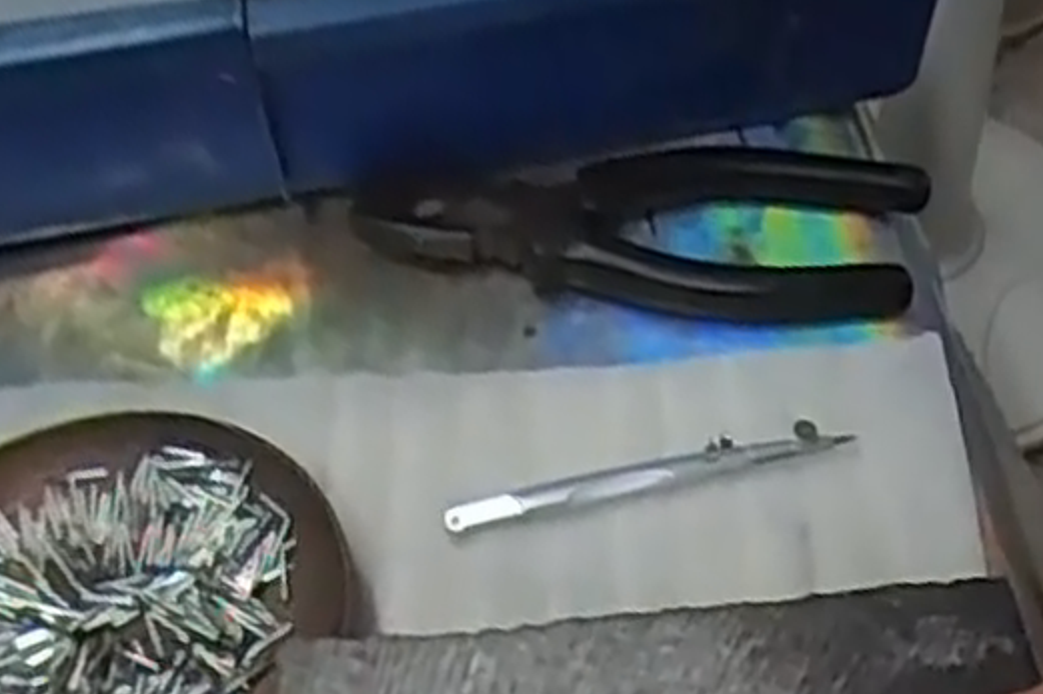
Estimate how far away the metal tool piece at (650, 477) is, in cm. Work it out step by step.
Edges: (442, 526), (856, 434)
Real span across the line of sight ≈ 11.2 cm
Span in the image = √((856 - 442)² + (526 - 434)²) = 424 px
Focal length ≈ 1430 px
Distance = focal length × real span / span in the image = 1430 × 11.2 / 424 = 37.8 cm
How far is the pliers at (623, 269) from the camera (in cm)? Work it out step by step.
Edges: (356, 204), (926, 204)
Real span across the line of sight ≈ 16.6 cm
Span in the image = 926 - 356 = 570 px
Distance = focal length × real span / span in the image = 1430 × 16.6 / 570 = 41.6 cm
